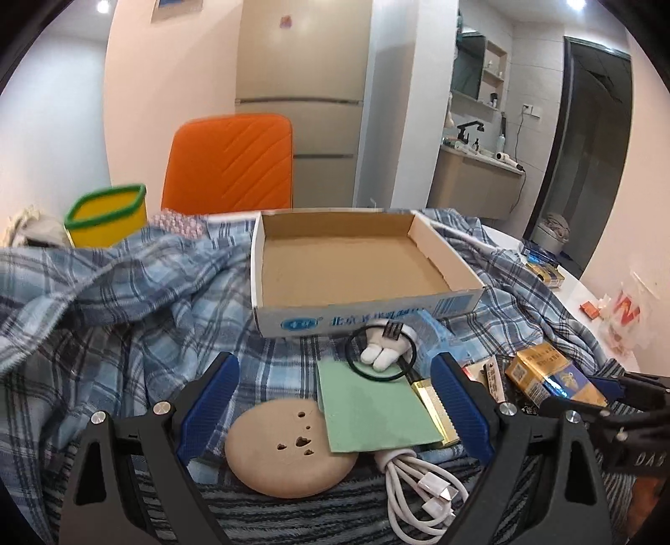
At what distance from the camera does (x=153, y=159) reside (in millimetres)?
1144

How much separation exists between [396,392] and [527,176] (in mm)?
2136

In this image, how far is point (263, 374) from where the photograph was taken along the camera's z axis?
0.190 meters

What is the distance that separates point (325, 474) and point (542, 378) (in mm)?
157

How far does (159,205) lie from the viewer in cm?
133.4

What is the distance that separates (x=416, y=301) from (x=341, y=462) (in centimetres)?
15.9

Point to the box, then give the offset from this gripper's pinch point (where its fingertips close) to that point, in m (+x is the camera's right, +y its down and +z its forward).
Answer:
(356, 268), offset (0.027, -0.053, 0.192)

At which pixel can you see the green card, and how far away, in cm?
(372, 402), 15.9 cm

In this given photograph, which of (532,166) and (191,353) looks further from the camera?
(532,166)

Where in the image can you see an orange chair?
[230,164]

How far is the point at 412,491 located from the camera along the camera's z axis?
0.103m

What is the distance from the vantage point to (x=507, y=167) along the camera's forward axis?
130.1cm

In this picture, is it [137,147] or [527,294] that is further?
[137,147]

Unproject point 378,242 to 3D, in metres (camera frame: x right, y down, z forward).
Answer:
(0.065, -0.060, 0.379)

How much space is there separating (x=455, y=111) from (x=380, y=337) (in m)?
1.968

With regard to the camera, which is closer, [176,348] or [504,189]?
[176,348]

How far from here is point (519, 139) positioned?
4.637 ft

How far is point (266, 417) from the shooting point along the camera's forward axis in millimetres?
151

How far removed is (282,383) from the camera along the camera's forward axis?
18.6cm

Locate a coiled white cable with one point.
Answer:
(418,491)

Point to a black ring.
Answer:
(381, 356)

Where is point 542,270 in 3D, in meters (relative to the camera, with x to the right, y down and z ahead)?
(0.364, -0.022, 0.344)
